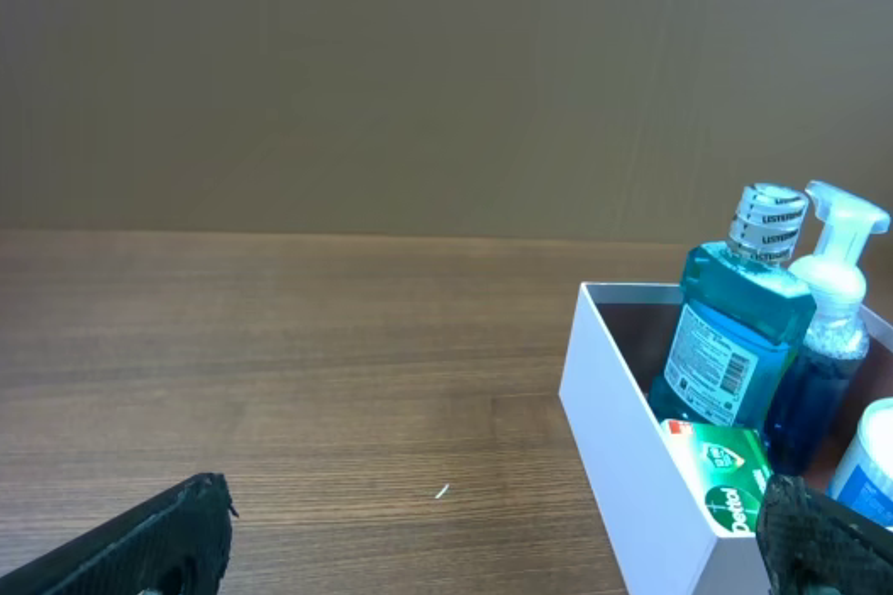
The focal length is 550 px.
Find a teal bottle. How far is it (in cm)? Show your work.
Pixel: (751, 305)
Edge pixels: (684, 292), (806, 327)
Size in the image = sqrt((806 - 684)**2 + (327 - 292)**2) = 127 px
True size ~ 6.8 cm
Distance = focal length * true size / size in the image = 550 * 6.8 / 127 = 29.4 cm
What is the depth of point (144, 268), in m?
0.501
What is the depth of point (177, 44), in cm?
49.1
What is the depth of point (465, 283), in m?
0.534
